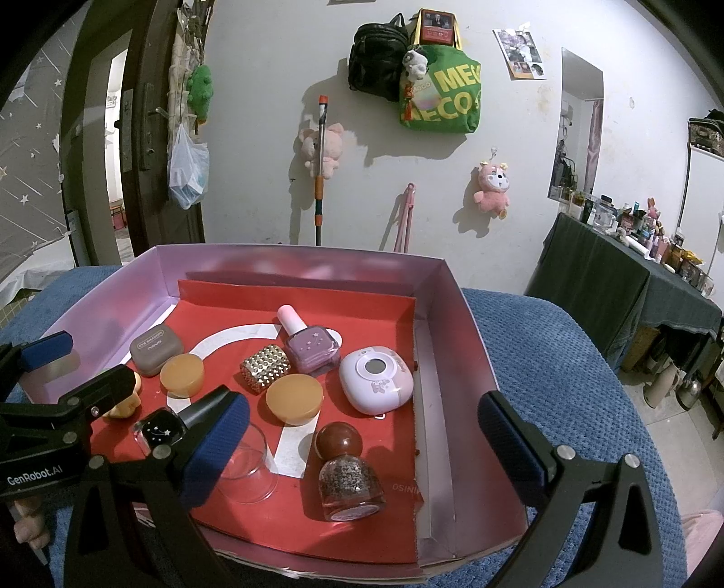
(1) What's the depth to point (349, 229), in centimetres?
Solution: 126.1 centimetres
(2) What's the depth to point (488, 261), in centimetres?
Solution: 128.3 centimetres
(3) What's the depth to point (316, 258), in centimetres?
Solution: 24.4 centimetres
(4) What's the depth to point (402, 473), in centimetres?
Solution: 14.3 centimetres
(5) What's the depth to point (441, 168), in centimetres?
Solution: 106.3 centimetres
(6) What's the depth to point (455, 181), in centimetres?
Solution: 108.9 centimetres
